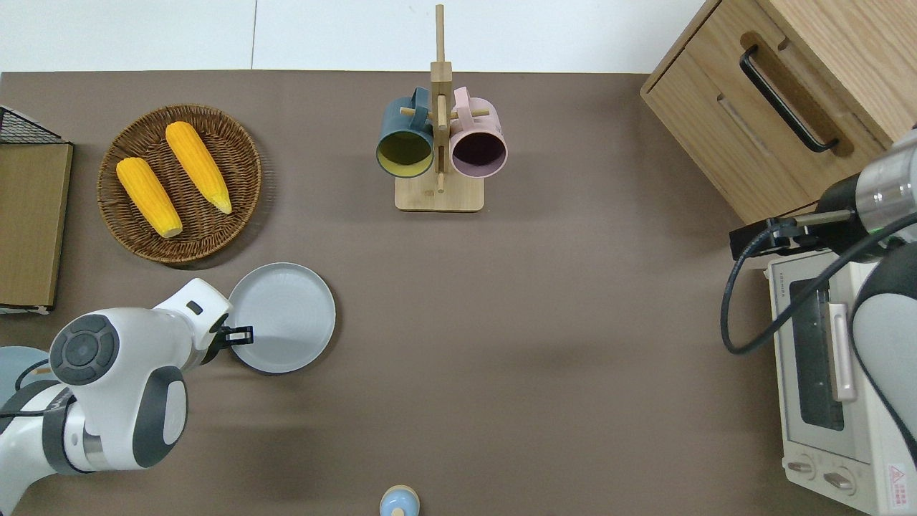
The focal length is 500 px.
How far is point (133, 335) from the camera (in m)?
0.518
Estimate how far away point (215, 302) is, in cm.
65.0
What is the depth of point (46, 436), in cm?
50.9
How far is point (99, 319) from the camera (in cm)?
50.4
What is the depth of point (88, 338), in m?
0.494
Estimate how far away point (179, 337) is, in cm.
60.0
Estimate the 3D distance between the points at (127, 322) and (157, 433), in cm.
12.3
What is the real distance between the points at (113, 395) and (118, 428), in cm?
3.7
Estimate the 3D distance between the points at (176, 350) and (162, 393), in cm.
6.8
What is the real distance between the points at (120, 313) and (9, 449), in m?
0.165
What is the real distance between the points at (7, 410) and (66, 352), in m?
0.110
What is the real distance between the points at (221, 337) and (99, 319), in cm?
22.2
